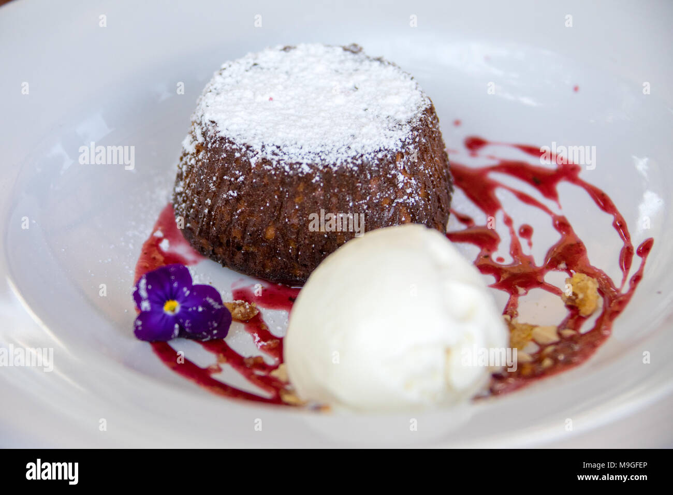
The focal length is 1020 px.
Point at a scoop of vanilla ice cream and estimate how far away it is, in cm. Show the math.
Pixel: (391, 323)
Edges: (284, 353), (492, 299)
Size in the image = sqrt((492 - 284)^2 + (353 - 299)^2) = 215 px
Physical size: about 4.9 cm
Depth = focal length * physical size / size in the image = 1020 * 4.9 / 215 = 23.2 cm
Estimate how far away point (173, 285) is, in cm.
26.5
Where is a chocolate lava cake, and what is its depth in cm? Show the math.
Pixel: (308, 159)
Edges: (173, 200), (437, 119)
Size in the image = sqrt((437 - 173)^2 + (200 - 119)^2) = 276 px
Physical size: about 7.5 cm
Depth = focal length * physical size / size in the image = 1020 * 7.5 / 276 = 27.7 cm
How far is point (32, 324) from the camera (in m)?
0.251
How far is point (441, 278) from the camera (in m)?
0.233
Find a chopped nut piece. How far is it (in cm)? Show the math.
Pixel: (583, 293)
Edges: (576, 273), (588, 315)
Size in the image = sqrt((588 - 576)^2 + (315 - 273)^2) = 44 px
Physical size: about 1.2 cm
Depth = focal length * physical size / size in the image = 1020 * 1.2 / 44 = 27.8 cm
